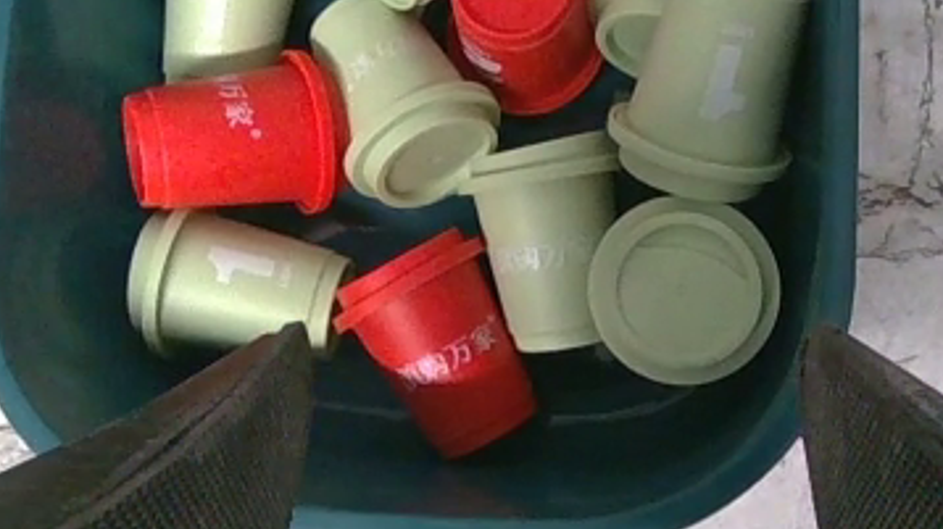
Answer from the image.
How big is the gap between the gripper tips and the teal basket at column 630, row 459? (Unit: inches) Reply in plain English. The teal basket is 2.5in away.
